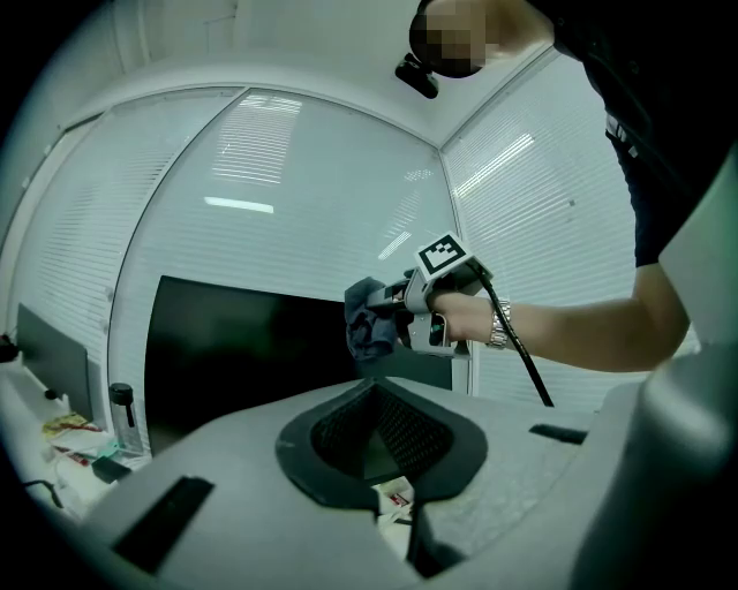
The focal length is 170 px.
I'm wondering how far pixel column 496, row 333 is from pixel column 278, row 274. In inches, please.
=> Roughly 20.1 inches.
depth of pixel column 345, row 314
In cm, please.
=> Roughly 31.8 centimeters.
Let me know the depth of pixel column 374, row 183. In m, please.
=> The camera is 0.704 meters from pixel column 374, row 183.
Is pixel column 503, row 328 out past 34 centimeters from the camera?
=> Nope.
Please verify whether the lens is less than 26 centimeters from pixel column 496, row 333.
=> Yep.
